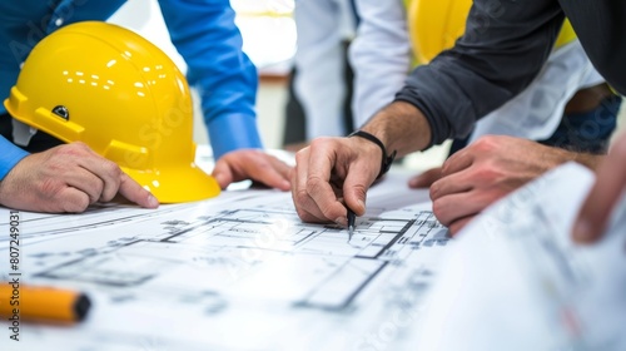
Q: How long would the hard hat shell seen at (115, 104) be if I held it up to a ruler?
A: Around 27.8 centimetres long.
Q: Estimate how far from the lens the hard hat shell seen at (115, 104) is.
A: Looks like 113.4 centimetres.
